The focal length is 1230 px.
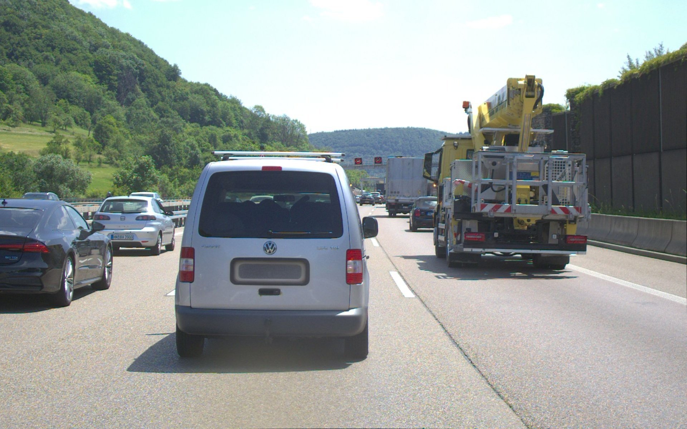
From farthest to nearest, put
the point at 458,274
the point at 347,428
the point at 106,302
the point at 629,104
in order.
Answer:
the point at 629,104, the point at 458,274, the point at 106,302, the point at 347,428

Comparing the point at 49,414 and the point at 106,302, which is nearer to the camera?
the point at 49,414

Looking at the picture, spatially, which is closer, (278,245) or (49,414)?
(49,414)

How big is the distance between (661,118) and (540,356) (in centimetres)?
3015

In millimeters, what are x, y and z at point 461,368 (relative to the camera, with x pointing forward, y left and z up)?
(10706, -1048, -1370)

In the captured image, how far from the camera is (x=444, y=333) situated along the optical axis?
1347cm

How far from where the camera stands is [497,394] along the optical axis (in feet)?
30.7

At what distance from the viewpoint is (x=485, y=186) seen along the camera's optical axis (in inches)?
919

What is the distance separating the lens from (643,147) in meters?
43.1

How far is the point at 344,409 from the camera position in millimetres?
8753

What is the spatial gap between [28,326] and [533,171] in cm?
1197

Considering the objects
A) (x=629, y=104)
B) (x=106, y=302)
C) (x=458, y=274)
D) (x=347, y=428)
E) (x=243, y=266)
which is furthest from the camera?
(x=629, y=104)

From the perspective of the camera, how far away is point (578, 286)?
20.1 m

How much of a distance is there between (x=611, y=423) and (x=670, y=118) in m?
32.3

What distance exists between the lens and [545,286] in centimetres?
2004

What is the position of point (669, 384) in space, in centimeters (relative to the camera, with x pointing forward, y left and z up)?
(992, -266, -140)

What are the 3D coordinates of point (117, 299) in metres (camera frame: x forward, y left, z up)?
(17.30, 3.15, -1.24)

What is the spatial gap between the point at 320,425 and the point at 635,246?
27000 millimetres

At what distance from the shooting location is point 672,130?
38.9m

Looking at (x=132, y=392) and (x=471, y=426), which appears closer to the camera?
(x=471, y=426)

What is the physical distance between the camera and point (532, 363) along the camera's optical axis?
36.1ft

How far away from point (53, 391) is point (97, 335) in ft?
11.8

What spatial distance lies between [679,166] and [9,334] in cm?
2895
